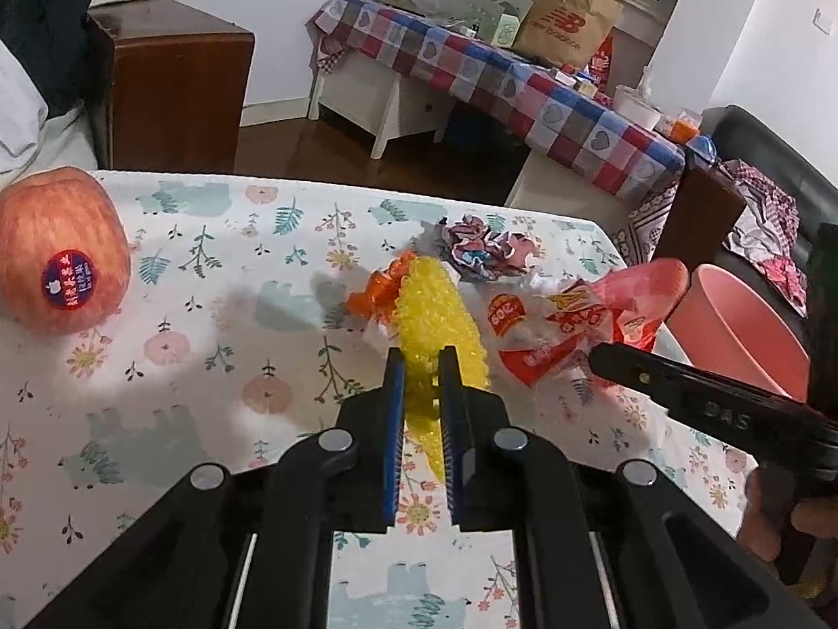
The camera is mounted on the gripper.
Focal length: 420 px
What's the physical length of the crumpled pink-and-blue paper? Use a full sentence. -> The estimated length of the crumpled pink-and-blue paper is 6.7 cm.
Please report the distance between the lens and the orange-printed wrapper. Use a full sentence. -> In this image, the depth of the orange-printed wrapper is roughly 20.8 cm.
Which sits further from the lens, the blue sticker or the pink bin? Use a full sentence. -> Out of the pink bin and the blue sticker, the one further from the camera is the pink bin.
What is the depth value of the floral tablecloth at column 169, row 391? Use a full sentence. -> The floral tablecloth appears at a camera distance of 15.7 cm.
